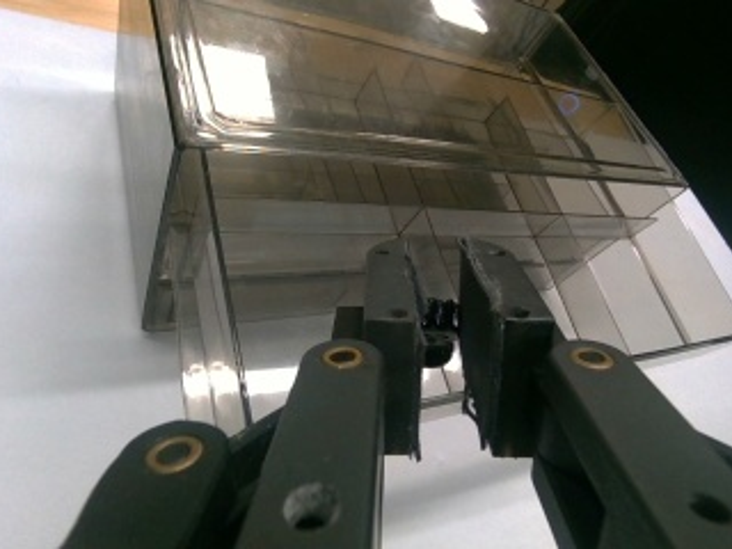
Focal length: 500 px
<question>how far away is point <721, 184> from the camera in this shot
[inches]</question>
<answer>37.3 in</answer>
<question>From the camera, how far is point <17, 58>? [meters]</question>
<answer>0.241 m</answer>
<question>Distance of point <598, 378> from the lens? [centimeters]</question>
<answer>6.7 cm</answer>
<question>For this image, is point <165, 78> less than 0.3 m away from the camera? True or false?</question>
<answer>True</answer>
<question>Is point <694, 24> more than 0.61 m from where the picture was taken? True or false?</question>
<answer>True</answer>
